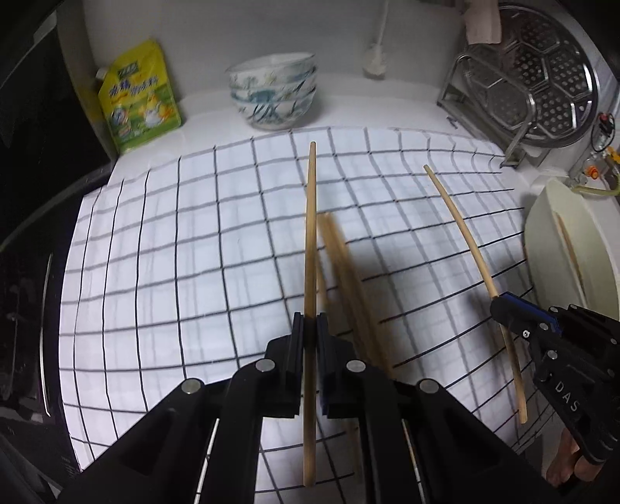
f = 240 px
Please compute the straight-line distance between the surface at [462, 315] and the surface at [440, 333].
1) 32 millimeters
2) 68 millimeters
1) 32 millimeters
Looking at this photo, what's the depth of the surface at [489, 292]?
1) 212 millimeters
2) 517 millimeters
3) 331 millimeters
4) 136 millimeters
4) 136 millimeters
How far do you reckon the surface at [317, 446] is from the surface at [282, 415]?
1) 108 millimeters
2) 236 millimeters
1) 108 millimeters
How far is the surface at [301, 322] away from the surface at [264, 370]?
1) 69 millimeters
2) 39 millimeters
2) 39 millimeters
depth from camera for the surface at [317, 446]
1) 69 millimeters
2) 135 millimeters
2) 135 millimeters
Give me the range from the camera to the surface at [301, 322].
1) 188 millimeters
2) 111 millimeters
2) 111 millimeters
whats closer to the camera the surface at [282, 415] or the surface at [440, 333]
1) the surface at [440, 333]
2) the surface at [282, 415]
2) the surface at [282, 415]
